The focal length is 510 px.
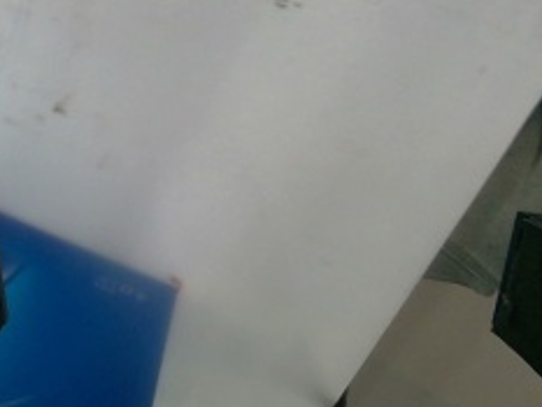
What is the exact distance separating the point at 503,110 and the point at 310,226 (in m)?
0.130

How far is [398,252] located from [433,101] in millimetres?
96

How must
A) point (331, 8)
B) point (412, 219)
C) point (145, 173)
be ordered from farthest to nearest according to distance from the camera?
point (412, 219), point (145, 173), point (331, 8)

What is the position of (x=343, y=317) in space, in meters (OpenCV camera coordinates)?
(0.047, 0.077, 0.351)

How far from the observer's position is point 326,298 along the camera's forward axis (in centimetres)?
34.6

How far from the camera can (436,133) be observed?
12.45 inches

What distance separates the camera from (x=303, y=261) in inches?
13.22

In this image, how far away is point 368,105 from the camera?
1.008 feet

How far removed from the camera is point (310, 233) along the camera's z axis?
0.330m

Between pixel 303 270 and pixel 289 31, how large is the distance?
0.491ft

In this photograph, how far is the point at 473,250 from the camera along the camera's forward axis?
0.439 m

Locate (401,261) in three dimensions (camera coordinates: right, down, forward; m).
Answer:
(0.082, 0.038, 0.341)

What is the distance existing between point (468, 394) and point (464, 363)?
85mm

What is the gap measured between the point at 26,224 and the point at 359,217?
21.5cm

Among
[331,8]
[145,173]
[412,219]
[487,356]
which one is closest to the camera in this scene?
[331,8]

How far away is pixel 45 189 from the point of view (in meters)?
0.306

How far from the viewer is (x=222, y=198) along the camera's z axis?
318 mm

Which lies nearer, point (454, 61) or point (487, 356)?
point (454, 61)

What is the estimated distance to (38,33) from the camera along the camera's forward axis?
27.7 centimetres

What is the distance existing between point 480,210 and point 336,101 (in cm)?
18.9

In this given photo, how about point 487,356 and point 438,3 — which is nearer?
point 438,3

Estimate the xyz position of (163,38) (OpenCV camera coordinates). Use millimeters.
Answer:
(-62, -95, 285)

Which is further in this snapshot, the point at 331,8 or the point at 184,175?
the point at 184,175
